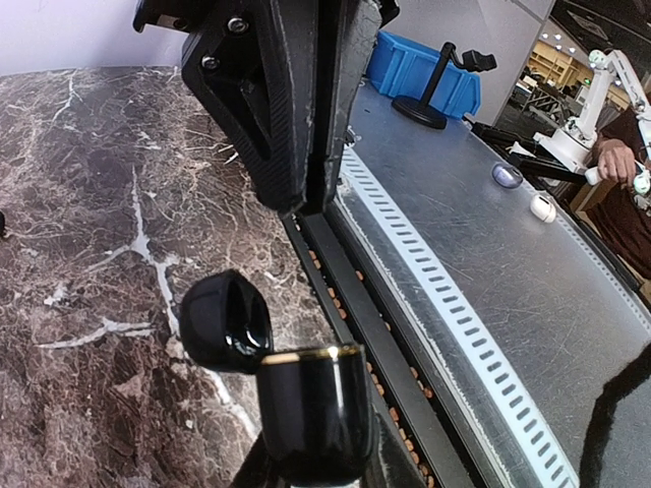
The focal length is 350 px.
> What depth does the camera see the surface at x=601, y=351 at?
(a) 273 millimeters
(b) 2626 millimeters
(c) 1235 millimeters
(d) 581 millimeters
(a) 273 millimeters
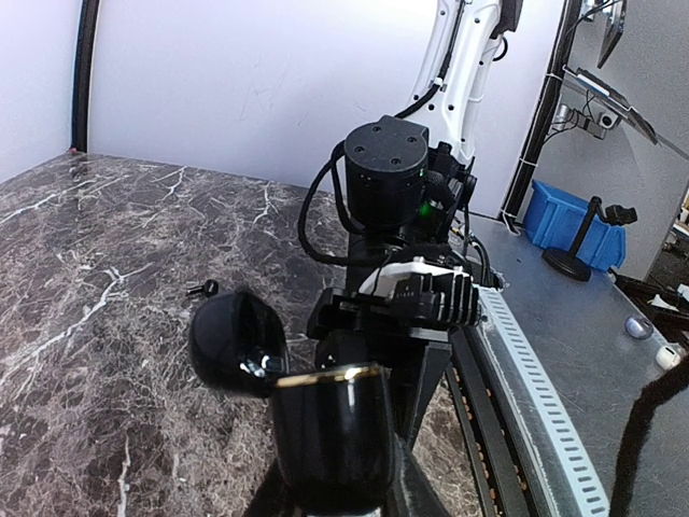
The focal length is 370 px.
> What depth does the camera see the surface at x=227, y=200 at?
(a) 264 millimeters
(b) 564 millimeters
(b) 564 millimeters
